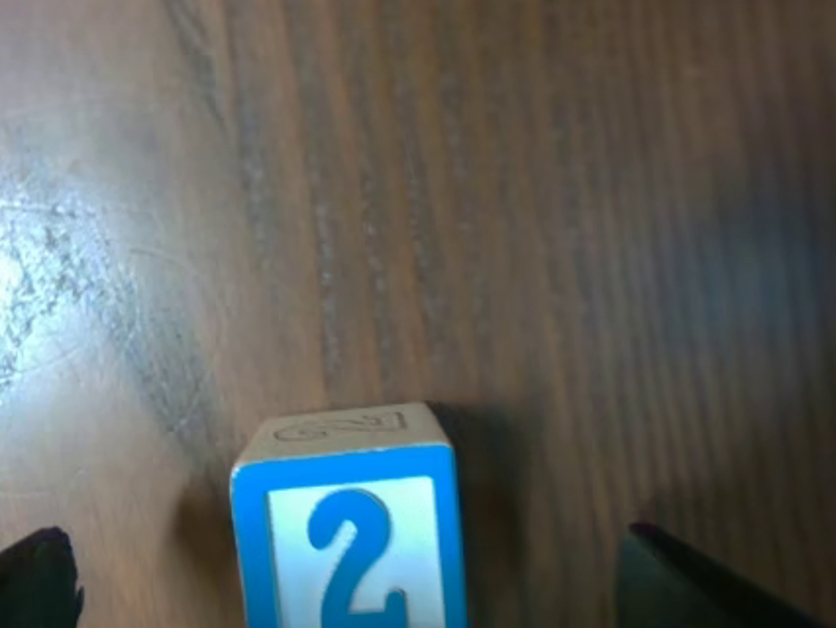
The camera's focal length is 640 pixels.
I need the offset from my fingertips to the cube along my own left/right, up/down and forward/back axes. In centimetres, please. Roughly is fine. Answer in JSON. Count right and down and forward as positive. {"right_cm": 0, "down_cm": -2, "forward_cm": -1}
